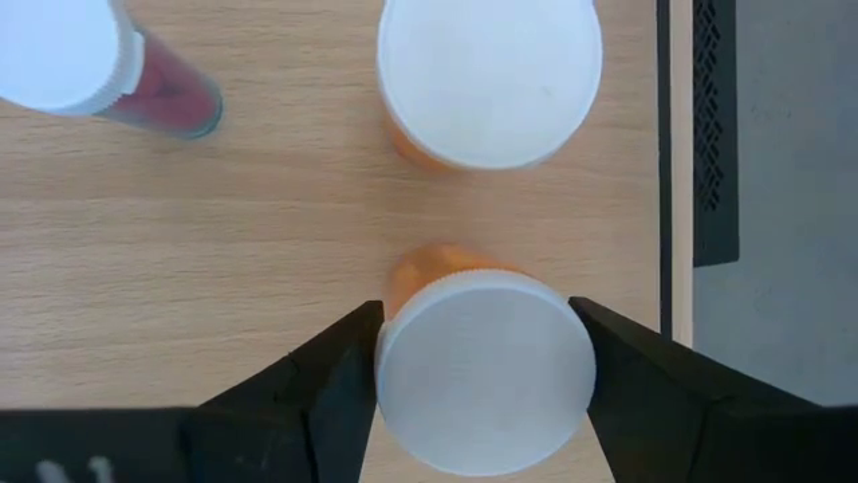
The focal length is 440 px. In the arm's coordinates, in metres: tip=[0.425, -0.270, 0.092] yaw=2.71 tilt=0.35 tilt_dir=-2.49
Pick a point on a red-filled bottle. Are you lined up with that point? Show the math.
Red-filled bottle: at (102, 67)
Spot straight below the gripper: (475, 317)
Offset right in the image: about -0.075 m
Offset up in the image: about 0.053 m
Image right, in the arm's axes = (cos(yaw), sin(yaw)) = (cos(2.71), sin(2.71)) = (-0.908, 0.418)
Image up, in the arm's axes = (-sin(yaw), cos(yaw)) = (-0.418, -0.908)
Move = offset right * image right + offset up * image up = -0.075 * (-0.908, 0.418) + 0.053 * (-0.418, -0.908) = (0.046, -0.079) m
Goal = tip + move = (0.425, -0.270) + (0.046, -0.079) = (0.471, -0.349) m
Length of the move = sqrt(0.046^2 + (-0.079)^2) = 0.091 m
Lined up (within 0.02 m)? 0.091 >= 0.02, so no
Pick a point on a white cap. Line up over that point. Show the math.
White cap: at (485, 373)
Spot straight below the gripper: (475, 317)
Offset right in the image: about -0.006 m (measured parallel to the ground, though from here the point appears right of the landing spot)
Offset up in the image: about -0.004 m
Image right, in the arm's axes = (cos(yaw), sin(yaw)) = (cos(2.71), sin(2.71)) = (-0.908, 0.418)
Image up, in the arm's axes = (-sin(yaw), cos(yaw)) = (-0.418, -0.908)
Move = offset right * image right + offset up * image up = -0.006 * (-0.908, 0.418) + (-0.004) * (-0.418, -0.908) = (0.007, 0.001) m
Goal = tip + move = (0.425, -0.270) + (0.007, 0.001) = (0.432, -0.269) m
Length of the move = sqrt(0.007^2 + 0.001^2) = 0.007 m
Lined up to begin with (within 0.02 m)? 0.007 < 0.02, so yes
